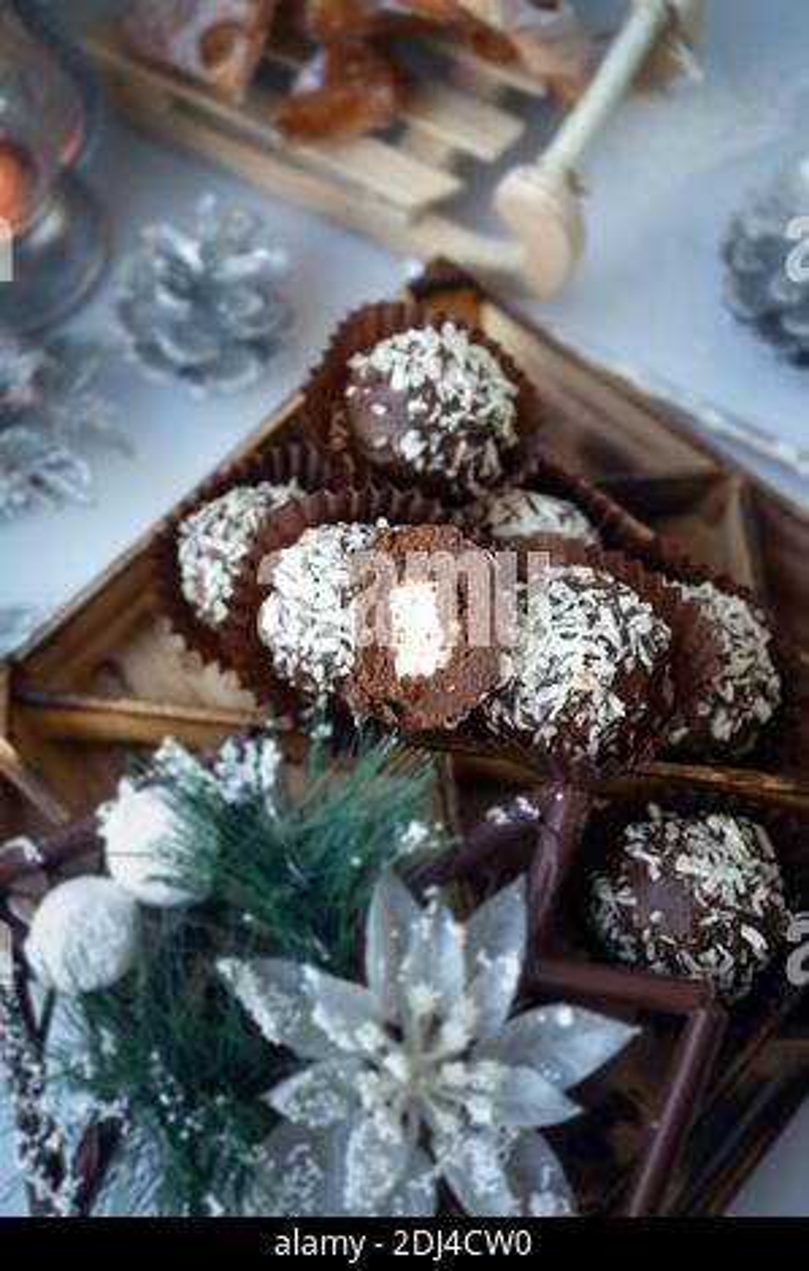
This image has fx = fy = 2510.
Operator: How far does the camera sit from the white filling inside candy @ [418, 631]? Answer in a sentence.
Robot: From where the picture was taken, the white filling inside candy @ [418, 631] is about 435 millimetres away.
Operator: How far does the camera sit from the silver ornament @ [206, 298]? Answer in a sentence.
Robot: From where the picture was taken, the silver ornament @ [206, 298] is about 545 millimetres away.
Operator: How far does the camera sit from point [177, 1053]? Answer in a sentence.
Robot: From where the picture was taken, point [177, 1053] is about 408 millimetres away.
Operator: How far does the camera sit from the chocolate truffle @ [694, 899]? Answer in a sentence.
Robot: From where the picture was taken, the chocolate truffle @ [694, 899] is about 438 millimetres away.
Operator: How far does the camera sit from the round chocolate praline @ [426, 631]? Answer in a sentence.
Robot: From where the picture was taken, the round chocolate praline @ [426, 631] is about 434 millimetres away.
